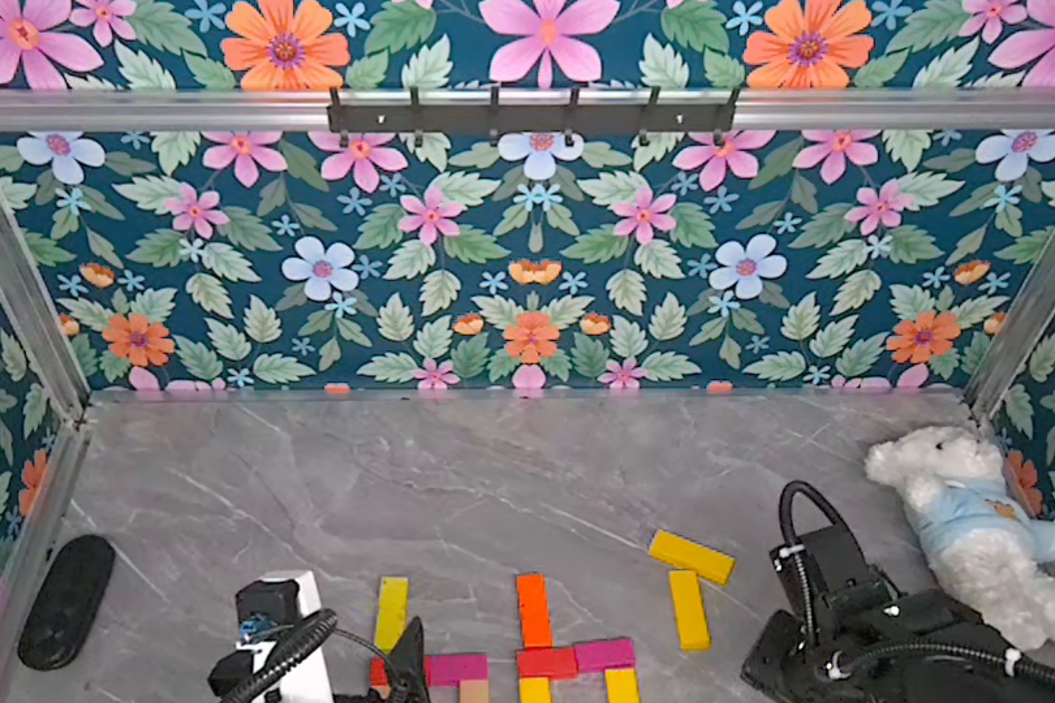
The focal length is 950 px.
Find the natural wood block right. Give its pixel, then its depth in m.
(477, 697), 0.954 m
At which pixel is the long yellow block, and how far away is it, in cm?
(393, 599), 102.6 cm
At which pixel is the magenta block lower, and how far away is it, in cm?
(602, 655), 98.2 cm
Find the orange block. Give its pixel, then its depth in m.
(534, 602), 1.021 m
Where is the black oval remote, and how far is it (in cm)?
(68, 604), 99.7 cm
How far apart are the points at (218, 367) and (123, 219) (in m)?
0.231
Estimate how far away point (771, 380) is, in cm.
124.9
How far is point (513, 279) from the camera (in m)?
1.135
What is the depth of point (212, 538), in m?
1.091
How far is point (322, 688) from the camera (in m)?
0.578
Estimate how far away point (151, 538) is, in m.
1.088
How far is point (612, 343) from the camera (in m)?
1.203
